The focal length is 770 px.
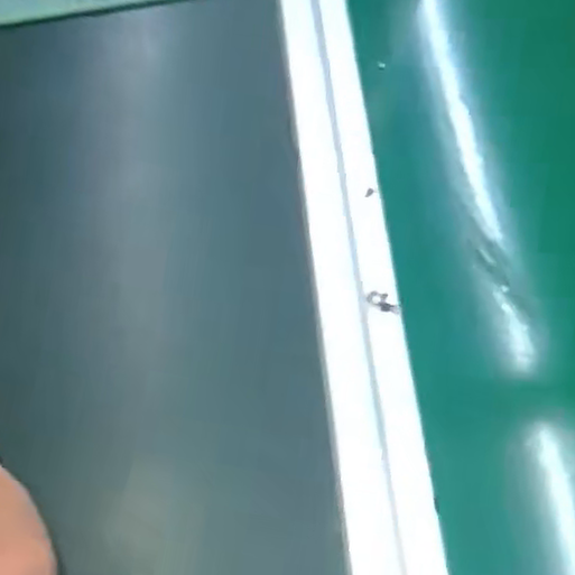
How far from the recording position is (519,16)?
1.25 metres

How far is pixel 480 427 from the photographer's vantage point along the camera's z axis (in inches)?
37.98

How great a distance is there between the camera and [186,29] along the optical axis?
495 millimetres

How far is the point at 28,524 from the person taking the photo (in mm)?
306

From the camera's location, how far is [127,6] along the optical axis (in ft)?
1.63

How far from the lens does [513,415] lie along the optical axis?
958mm

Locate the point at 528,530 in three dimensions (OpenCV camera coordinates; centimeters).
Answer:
(28.3, 29.0, 91.6)

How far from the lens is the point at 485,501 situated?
0.95m

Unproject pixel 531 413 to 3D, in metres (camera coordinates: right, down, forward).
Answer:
(0.298, 0.157, 0.962)

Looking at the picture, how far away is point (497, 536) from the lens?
0.93 m

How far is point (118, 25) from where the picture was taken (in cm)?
49.1

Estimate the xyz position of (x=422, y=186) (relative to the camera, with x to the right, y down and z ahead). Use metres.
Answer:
(0.157, -0.117, 0.940)
